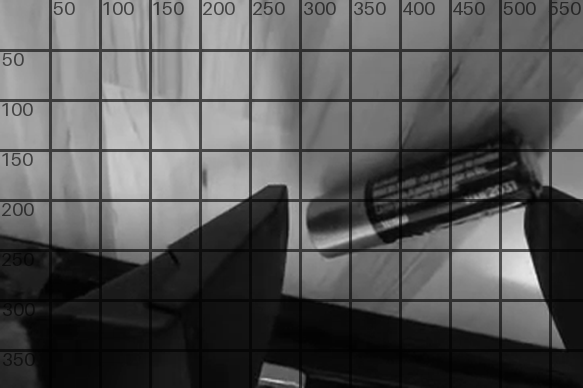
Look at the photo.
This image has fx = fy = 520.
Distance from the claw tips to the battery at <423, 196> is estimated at 0.3 inches.
